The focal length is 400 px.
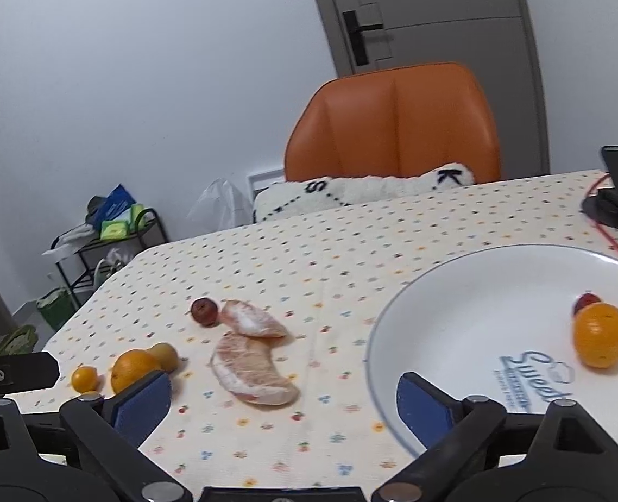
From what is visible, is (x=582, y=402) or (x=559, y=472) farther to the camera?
(x=582, y=402)

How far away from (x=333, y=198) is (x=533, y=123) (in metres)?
1.308

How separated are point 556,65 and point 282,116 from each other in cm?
118.9

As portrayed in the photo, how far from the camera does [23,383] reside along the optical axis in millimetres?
153

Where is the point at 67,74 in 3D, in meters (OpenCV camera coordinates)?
(-1.202, -0.924, 1.653)

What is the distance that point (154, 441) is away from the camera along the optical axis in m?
0.242

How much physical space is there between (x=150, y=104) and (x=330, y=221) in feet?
5.122

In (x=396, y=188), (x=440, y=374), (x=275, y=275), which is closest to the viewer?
(x=440, y=374)

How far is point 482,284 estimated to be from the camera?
10.77 inches

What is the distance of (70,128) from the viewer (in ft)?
5.854

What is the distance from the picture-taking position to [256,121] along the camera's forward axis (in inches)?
67.50

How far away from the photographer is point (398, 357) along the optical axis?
9.07 inches

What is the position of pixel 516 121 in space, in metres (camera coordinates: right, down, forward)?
(0.918, -0.580, 1.565)

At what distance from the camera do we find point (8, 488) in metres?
0.042

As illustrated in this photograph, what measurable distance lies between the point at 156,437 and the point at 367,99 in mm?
786

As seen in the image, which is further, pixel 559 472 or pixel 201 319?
pixel 201 319

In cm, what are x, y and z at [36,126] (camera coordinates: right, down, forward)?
(-147.3, -71.5, 178.7)

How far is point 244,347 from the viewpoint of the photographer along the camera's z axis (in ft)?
0.969

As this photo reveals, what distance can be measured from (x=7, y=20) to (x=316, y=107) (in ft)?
6.612

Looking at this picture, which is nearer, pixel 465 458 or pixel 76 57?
pixel 465 458

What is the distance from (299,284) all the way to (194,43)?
1589mm

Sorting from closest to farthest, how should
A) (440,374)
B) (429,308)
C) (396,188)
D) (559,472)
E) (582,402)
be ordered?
(559,472) < (582,402) < (440,374) < (429,308) < (396,188)

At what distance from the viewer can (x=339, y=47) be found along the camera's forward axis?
1524 mm
